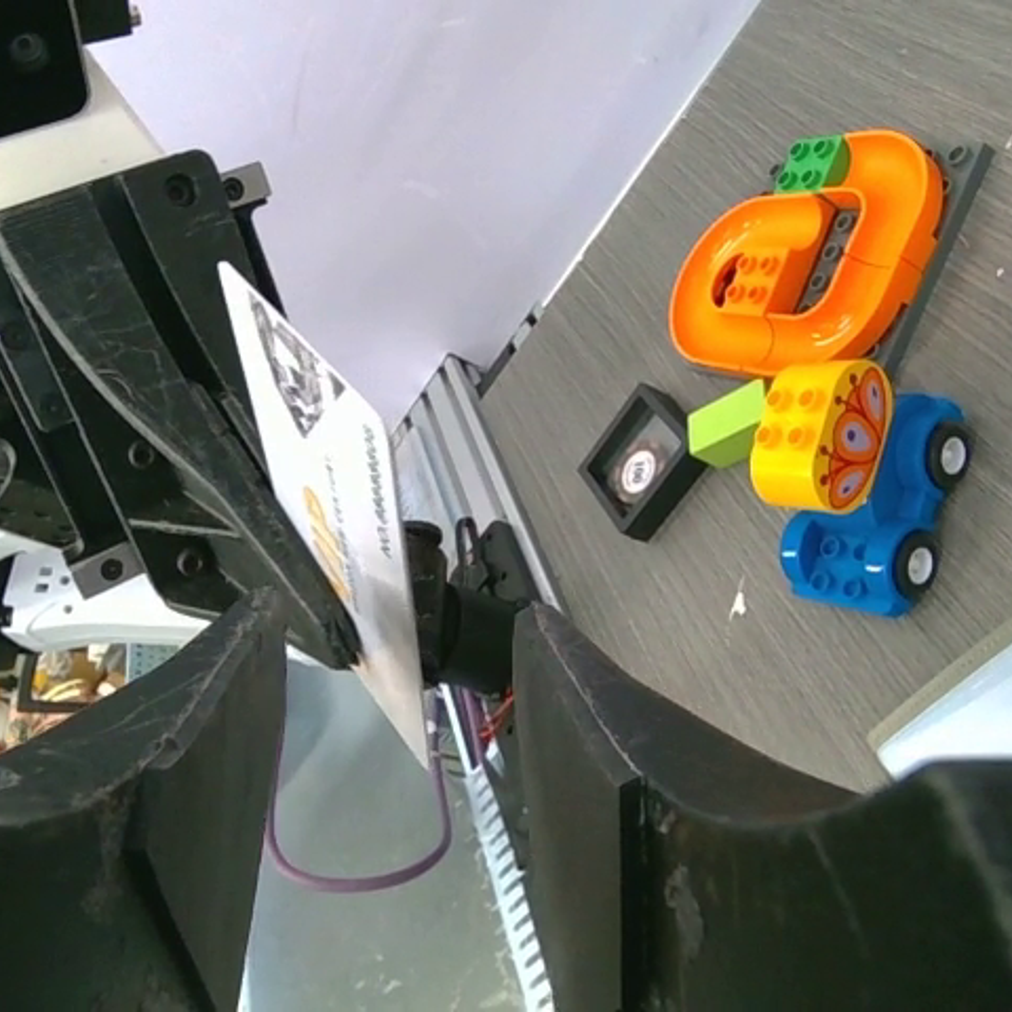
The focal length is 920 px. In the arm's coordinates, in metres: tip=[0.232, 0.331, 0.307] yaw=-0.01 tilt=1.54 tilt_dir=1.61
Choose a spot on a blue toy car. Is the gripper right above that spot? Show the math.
Blue toy car: at (861, 557)
Where the gripper would land: (397, 612)
Gap right in the image ≈ -0.051 m (measured parallel to the ground, though from here the point appears right of the landing spot)
Gap up in the image ≈ 0.137 m
Image right, in the arm's axes = (cos(yaw), sin(yaw)) = (cos(-0.01), sin(-0.01)) = (1.000, -0.010)
Image up, in the arm's axes = (-sin(yaw), cos(yaw)) = (0.010, 1.000)
Move = gap right * image right + gap up * image up = -0.051 * (1.000, -0.010) + 0.137 * (0.010, 1.000) = (-0.050, 0.138) m
New position = tip + move = (0.232, 0.331) + (-0.050, 0.138) = (0.182, 0.469) m
Length of the move = sqrt((-0.050)^2 + 0.138^2) = 0.147 m
Lined up (within 0.02 m)? 0.147 >= 0.02, so no
